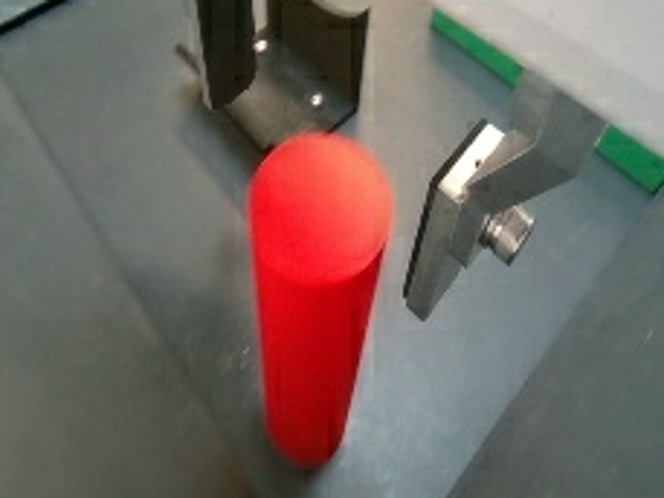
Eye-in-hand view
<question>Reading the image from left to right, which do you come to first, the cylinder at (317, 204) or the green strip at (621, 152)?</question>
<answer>the cylinder</answer>
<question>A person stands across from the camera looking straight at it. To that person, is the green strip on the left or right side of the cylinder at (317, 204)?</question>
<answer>left</answer>
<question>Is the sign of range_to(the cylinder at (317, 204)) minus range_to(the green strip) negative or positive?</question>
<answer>negative</answer>
